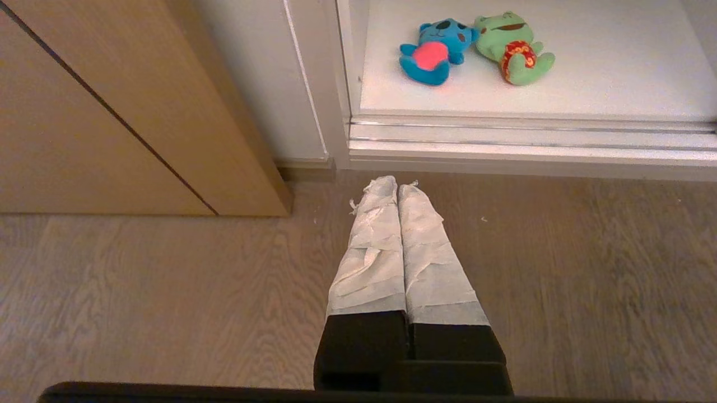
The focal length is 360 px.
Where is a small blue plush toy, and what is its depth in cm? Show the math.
Pixel: (446, 37)
Edges: (409, 76), (461, 23)
Size in pixels = sqrt((461 - 409)^2 + (76 - 23)^2) = 74 px
True size: about 16.3 cm
Depth = focal length * true size / size in pixels = 360 * 16.3 / 74 = 79.3 cm
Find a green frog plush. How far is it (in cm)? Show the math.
Pixel: (506, 45)
Edges: (494, 61), (530, 28)
Size in pixels = sqrt((530 - 494)^2 + (61 - 28)^2) = 49 px
True size: about 10.5 cm
Depth = focal length * true size / size in pixels = 360 * 10.5 / 49 = 77.1 cm
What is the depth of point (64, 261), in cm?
81.7
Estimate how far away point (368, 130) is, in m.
0.82
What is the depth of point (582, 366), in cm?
65.4
